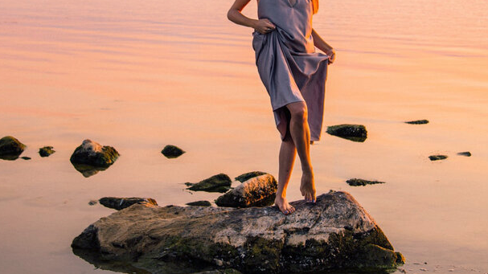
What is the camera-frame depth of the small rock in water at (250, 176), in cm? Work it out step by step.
Edge pixels: (235, 180), (262, 171)
Real size across the line of sight: about 31.3 cm
Apparent size = sqrt((262 - 235)^2 + (180 - 171)^2) = 28 px
Focal length: about 830 px
Distance = focal length * real size / apparent size = 830 * 31.3 / 28 = 927.8 cm
